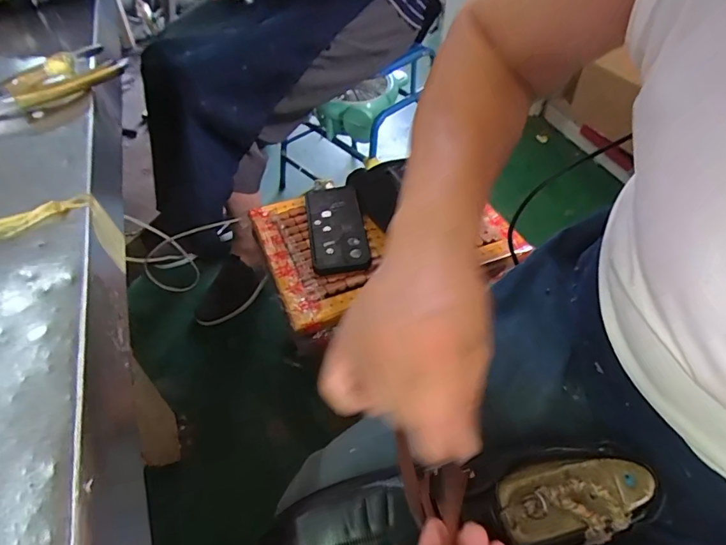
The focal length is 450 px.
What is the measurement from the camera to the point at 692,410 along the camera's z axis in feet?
0.821

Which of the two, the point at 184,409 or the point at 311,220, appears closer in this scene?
the point at 311,220

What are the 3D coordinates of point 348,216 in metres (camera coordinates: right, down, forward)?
(-0.022, -0.084, 0.673)

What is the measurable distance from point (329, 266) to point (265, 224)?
0.146 metres

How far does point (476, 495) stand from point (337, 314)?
0.327 metres

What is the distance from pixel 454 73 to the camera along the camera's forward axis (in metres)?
0.329

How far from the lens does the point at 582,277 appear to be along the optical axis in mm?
413

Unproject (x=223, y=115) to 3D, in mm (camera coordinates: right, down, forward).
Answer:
(-268, -303, 870)

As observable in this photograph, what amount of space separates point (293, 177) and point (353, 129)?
49.0 centimetres

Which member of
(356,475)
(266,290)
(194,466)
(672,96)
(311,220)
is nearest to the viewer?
(672,96)

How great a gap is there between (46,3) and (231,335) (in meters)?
0.716

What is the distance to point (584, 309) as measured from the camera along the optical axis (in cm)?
38.2

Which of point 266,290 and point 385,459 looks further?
point 266,290

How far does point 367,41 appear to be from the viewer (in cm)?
95.6

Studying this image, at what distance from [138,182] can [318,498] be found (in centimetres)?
123.8

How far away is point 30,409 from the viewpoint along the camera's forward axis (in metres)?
0.222

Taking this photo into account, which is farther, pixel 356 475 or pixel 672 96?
pixel 356 475

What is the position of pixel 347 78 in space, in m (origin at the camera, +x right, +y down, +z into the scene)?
(-0.034, -0.424, 0.986)

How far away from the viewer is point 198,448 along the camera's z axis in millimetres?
925

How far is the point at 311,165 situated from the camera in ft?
5.852

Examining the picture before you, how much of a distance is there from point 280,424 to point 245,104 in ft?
2.196

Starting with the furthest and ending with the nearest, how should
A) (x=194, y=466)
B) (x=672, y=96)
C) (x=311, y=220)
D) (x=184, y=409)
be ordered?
(x=184, y=409)
(x=194, y=466)
(x=311, y=220)
(x=672, y=96)

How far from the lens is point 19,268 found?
0.281 m
